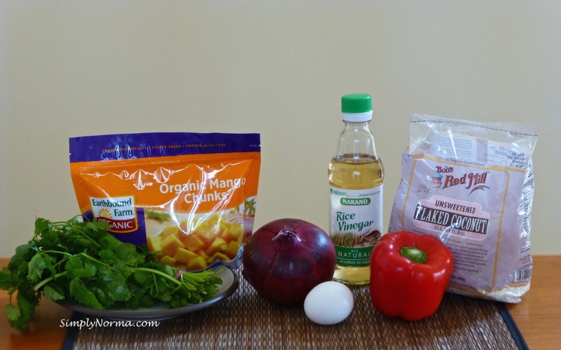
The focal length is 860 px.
How wide is the clear plastic bag @ (472, 200) from the gripper's point of view?
A: 242 millimetres B: 362 millimetres C: 162 millimetres
Answer: C
What's the clear plastic bottle @ (355, 192)'s width?
A: 27 millimetres B: 58 millimetres C: 122 millimetres D: 260 millimetres
Answer: B
Tell me the distance between the bag of frozen mango chunks @ (171, 191) and the red onion @ (287, 260).
A: 50 millimetres B: 93 millimetres C: 328 millimetres D: 175 millimetres
Answer: D
Now find how far the bamboo placemat @ (306, 334) is from the clear plastic bag @ (472, 200).
A: 77 millimetres B: 228 millimetres C: 132 millimetres
Answer: B
is the red onion thinner than 50 millimetres across
A: Yes B: No
Answer: B
The bamboo placemat length?
A: 830 millimetres B: 1530 millimetres C: 451 millimetres D: 245 millimetres
Answer: C
